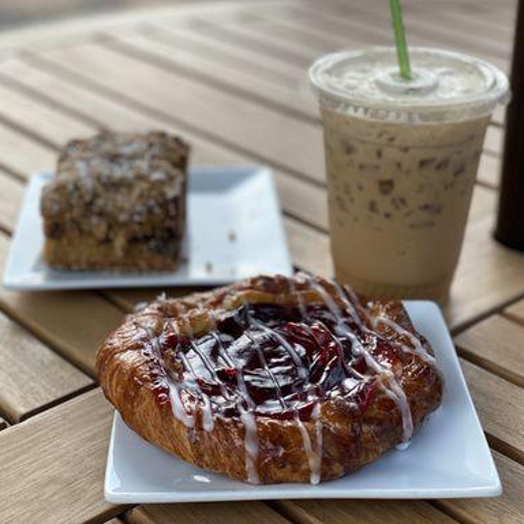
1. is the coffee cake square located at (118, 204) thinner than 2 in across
Nope
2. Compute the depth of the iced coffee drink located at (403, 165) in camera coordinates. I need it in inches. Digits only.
27.7
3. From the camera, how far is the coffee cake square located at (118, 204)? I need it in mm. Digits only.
764
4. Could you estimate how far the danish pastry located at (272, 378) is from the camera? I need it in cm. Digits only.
60.7
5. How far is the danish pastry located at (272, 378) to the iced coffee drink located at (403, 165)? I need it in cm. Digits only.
14.5
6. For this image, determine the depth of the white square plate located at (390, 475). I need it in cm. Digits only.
59.0
